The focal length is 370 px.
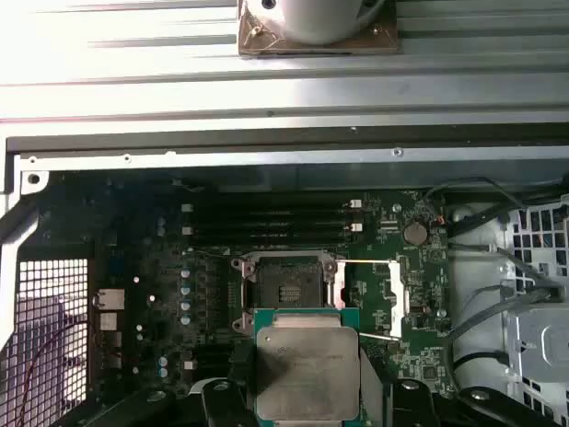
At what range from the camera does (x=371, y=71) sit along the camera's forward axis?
0.364 metres

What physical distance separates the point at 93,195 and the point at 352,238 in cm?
20.9

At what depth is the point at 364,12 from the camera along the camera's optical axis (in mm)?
339

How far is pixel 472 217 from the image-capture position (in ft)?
1.103

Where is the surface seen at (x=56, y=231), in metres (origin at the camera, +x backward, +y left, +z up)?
(-0.233, 0.147, -0.012)

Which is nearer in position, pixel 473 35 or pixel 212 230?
pixel 212 230

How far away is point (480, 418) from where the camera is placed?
0.099m

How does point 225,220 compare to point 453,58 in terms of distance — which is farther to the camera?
point 453,58

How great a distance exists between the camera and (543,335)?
239 mm

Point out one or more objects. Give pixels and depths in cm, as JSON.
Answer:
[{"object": "cpu cover", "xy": [396, 301], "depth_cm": 32.2}]

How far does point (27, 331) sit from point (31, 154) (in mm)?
116

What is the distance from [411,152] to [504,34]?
278 millimetres

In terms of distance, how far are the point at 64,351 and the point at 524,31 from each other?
497 mm

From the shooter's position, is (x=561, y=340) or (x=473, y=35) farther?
(x=473, y=35)

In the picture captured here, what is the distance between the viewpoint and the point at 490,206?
34.3 cm

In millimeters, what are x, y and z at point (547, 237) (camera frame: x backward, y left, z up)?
(-287, -209, -19)

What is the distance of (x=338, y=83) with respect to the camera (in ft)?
1.192

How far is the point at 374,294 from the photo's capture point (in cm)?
32.4
